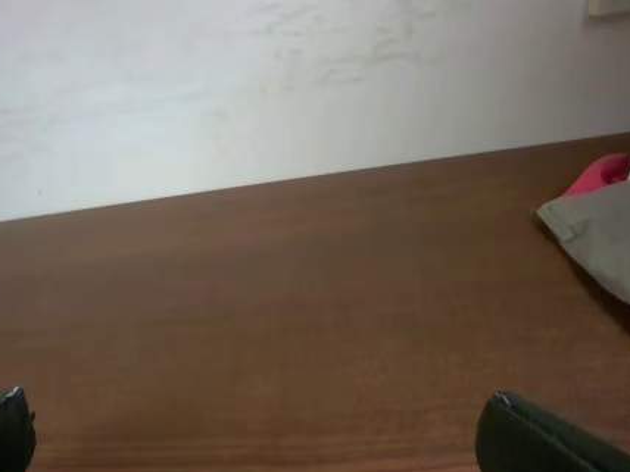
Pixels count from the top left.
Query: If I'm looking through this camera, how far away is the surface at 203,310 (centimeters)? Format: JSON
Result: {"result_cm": 40.5}
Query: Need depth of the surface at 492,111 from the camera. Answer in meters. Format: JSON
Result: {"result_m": 0.600}
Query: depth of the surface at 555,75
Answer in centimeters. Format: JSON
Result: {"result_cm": 58.5}
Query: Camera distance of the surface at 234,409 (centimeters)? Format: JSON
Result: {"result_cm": 30.9}
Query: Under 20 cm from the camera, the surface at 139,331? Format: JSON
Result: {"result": false}
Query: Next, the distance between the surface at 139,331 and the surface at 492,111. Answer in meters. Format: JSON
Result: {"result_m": 0.475}
